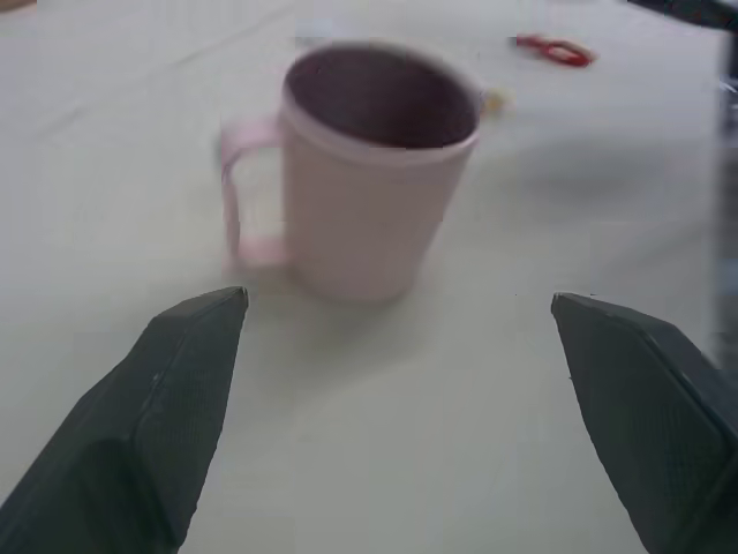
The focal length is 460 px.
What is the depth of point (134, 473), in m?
0.057
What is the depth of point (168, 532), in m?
0.064
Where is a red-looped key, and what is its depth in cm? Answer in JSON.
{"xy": [565, 52], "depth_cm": 44.2}
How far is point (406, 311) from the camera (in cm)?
22.4
